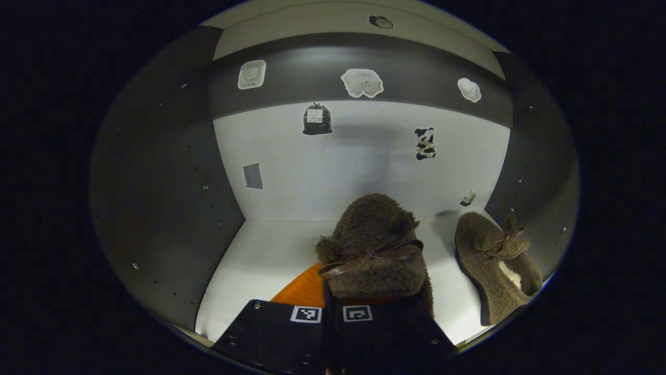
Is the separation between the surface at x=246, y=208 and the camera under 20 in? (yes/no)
yes

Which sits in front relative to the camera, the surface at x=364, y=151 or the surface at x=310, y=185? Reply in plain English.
The surface at x=364, y=151 is closest.

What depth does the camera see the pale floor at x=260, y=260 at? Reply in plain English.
Maybe 7.6 in.

